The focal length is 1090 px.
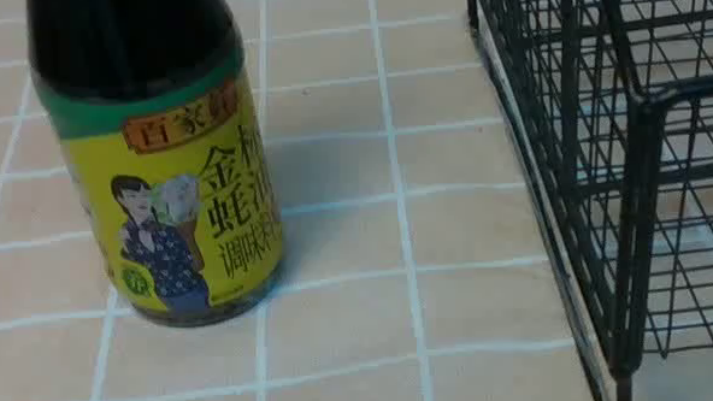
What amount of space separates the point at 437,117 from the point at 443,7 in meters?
0.085

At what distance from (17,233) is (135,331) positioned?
76 millimetres

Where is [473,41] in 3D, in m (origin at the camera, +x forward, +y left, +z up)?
(0.475, -0.051, 0.069)

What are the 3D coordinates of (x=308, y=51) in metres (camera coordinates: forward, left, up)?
(0.483, 0.021, 0.065)

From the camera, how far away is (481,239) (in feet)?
1.230

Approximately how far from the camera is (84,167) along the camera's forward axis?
0.315 m

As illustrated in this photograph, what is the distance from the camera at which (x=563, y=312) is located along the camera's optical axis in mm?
342

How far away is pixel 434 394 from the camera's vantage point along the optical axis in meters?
0.321

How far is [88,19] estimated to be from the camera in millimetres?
286

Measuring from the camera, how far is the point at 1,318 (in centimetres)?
36.8

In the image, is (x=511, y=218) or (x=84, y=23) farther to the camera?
(x=511, y=218)

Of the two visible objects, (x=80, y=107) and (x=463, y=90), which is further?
(x=463, y=90)

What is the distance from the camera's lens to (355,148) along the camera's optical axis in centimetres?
42.3

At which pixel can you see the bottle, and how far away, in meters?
(152,117), 0.300 meters

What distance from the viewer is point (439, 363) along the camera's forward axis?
13.04 inches

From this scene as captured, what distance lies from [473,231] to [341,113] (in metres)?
0.092

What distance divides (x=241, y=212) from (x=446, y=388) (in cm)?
8.2
